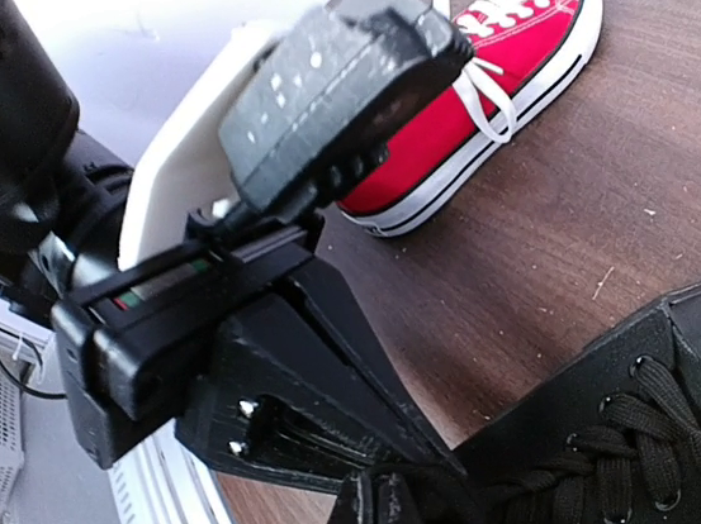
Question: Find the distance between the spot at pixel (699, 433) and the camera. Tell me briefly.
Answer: Estimated at 0.091 m.

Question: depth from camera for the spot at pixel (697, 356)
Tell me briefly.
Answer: Roughly 0.104 m from the viewpoint.

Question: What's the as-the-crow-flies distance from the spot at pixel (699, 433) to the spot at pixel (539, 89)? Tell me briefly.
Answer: approx 0.199 m

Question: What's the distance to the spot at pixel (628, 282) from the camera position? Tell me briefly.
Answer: Somewhere near 0.165 m.

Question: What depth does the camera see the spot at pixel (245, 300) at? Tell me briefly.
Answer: Estimated at 0.103 m.

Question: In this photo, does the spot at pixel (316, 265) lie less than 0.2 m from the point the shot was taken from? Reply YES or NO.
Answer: YES.

